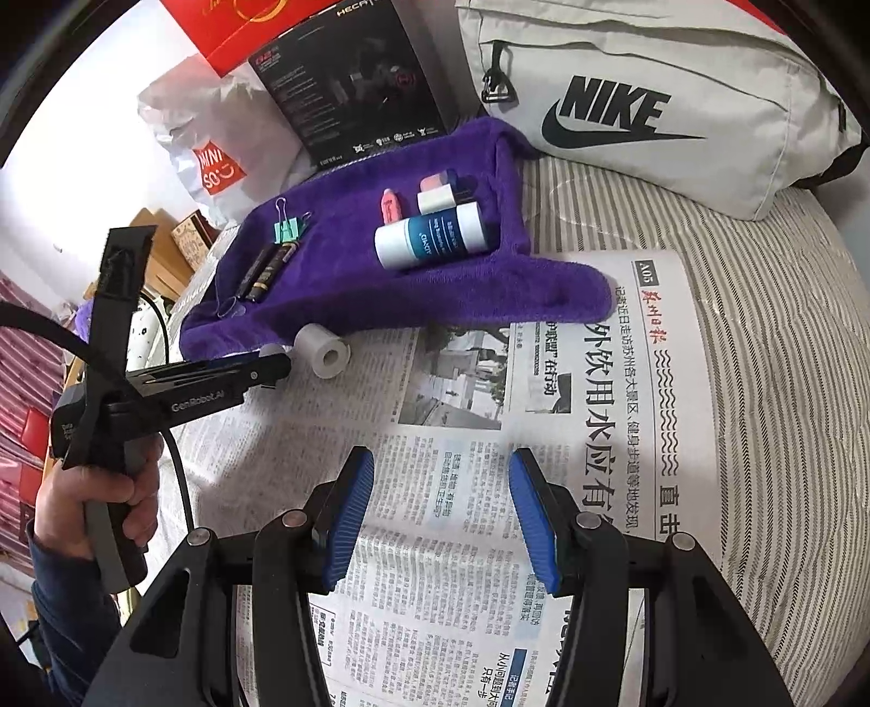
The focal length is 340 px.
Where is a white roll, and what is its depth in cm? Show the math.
Pixel: (327, 354)
Edges: (308, 363), (336, 335)
Apparent span = sqrt((336 - 308)^2 + (363 - 335)^2) = 40 px
Physical span: about 2.6 cm
Distance = focal length * physical span / apparent span = 340 * 2.6 / 40 = 22.1 cm
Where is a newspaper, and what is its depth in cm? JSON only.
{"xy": [439, 612], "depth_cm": 13.2}
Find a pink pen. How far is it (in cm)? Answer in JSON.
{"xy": [391, 212], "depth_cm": 27.1}
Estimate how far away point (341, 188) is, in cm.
33.3
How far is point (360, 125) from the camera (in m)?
0.351
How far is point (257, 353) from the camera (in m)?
0.241
